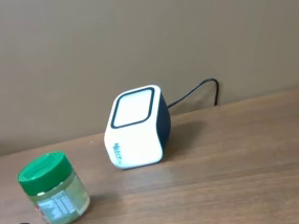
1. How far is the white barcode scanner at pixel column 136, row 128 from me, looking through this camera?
I'd estimate 52.3 centimetres.
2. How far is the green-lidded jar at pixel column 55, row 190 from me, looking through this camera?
I'd estimate 45.5 centimetres.
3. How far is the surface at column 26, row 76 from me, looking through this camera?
I'd estimate 73.7 centimetres.
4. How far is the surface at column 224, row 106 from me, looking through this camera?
I'd estimate 62.2 centimetres.
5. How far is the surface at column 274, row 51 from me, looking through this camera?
I'd estimate 56.7 centimetres.
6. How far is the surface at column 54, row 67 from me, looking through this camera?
I'd estimate 70.8 centimetres.
